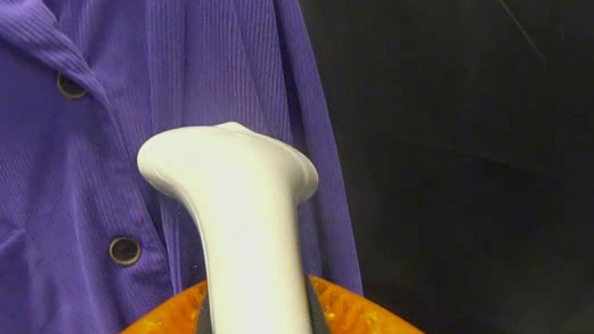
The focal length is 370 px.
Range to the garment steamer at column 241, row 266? 4.9 inches.
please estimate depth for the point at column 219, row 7 8.4 inches.
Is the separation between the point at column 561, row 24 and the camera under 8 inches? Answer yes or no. No.
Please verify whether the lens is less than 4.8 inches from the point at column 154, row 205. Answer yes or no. No.
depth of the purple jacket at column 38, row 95 7.0 inches.
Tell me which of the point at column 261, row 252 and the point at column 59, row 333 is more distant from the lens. The point at column 59, row 333.
